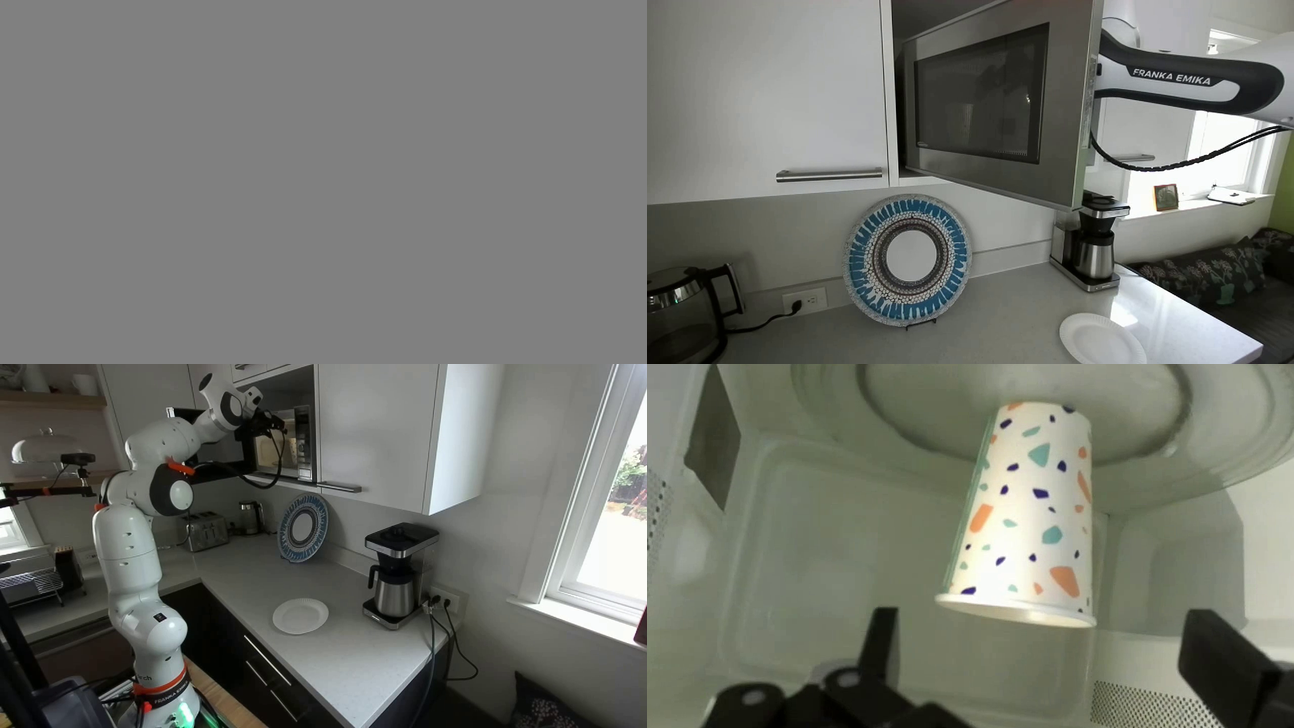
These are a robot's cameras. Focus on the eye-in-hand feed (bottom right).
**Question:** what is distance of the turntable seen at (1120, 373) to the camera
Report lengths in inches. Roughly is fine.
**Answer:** 10 inches

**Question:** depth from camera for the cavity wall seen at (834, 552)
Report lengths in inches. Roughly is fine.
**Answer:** 18 inches

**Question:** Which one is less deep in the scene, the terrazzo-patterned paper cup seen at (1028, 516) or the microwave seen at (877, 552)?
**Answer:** the terrazzo-patterned paper cup

